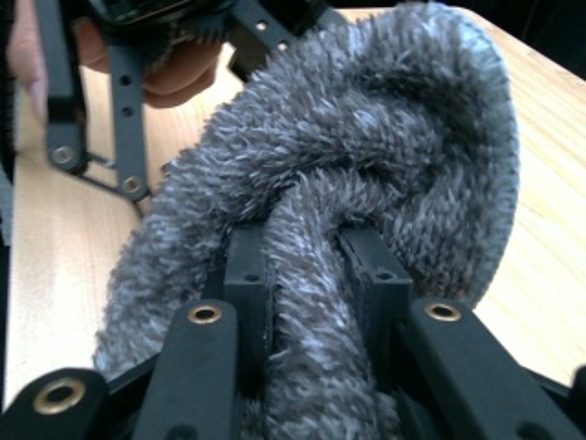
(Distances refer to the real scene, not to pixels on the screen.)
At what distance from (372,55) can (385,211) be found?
3.4 cm

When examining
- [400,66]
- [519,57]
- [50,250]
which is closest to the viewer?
[400,66]

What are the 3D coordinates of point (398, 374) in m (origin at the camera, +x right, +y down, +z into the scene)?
(0.019, 0.028, 0.073)

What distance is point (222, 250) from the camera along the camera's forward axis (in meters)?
0.09

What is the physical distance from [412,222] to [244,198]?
0.129 ft

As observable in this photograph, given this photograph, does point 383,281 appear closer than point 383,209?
Yes

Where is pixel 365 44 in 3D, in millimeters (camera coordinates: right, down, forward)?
(15, -36, 83)

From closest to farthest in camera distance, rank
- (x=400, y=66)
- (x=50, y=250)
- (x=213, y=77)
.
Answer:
(x=400, y=66) < (x=213, y=77) < (x=50, y=250)

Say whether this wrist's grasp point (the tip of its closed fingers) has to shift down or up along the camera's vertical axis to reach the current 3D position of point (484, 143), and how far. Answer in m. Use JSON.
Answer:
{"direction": "up", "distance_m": 0.025}

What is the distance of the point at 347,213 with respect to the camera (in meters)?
0.09

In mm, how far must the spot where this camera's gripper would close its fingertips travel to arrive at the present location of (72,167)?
75

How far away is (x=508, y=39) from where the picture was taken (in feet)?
1.80

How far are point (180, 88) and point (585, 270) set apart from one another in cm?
28.2

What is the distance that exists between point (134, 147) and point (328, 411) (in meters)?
0.10

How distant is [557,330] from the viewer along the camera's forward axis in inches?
9.49

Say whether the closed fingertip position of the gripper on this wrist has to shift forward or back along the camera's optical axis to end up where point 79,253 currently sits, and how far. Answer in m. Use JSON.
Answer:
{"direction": "forward", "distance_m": 0.107}

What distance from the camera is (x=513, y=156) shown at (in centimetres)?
8.8

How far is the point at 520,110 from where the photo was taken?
41.8 centimetres

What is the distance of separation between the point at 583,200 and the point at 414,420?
1.136ft

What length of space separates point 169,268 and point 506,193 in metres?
0.07

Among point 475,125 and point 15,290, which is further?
point 15,290

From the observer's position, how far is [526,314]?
245 mm

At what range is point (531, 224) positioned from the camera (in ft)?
0.99

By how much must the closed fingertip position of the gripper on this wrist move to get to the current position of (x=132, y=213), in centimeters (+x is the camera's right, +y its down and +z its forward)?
(-10.3, -1.3, 13.3)

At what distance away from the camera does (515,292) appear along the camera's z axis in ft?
0.84

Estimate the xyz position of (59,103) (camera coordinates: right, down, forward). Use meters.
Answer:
(-0.070, -0.035, 0.113)

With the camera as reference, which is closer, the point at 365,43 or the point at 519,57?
the point at 365,43
